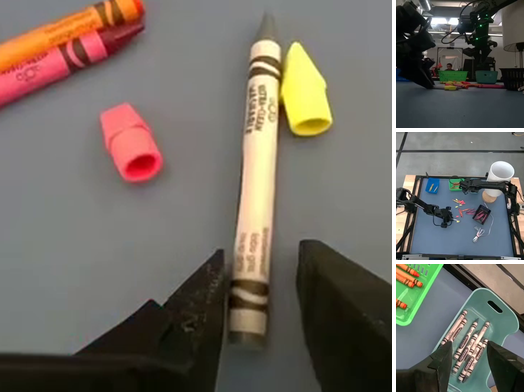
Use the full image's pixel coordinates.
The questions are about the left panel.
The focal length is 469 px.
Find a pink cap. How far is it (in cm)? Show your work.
Position in the image: (131, 144)
Opposite edges: (110, 153), (151, 134)
Size in pixels = sqrt((151 - 110)^2 + (153 - 134)^2) = 45 px
Physical size: about 1.1 cm
Depth = focal length * physical size / size in pixels = 469 * 1.1 / 45 = 11.5 cm
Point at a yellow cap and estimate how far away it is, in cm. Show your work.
Position in the image: (306, 89)
Opposite edges: (281, 93), (327, 85)
Size in pixels = sqrt((327 - 281)^2 + (93 - 85)^2) = 47 px
Physical size: about 1.1 cm
Depth = focal length * physical size / size in pixels = 469 * 1.1 / 47 = 11.0 cm
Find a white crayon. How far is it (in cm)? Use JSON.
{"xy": [253, 192], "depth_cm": 10.1}
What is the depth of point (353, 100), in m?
0.116
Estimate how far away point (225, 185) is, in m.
0.109
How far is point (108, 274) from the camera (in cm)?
10.2
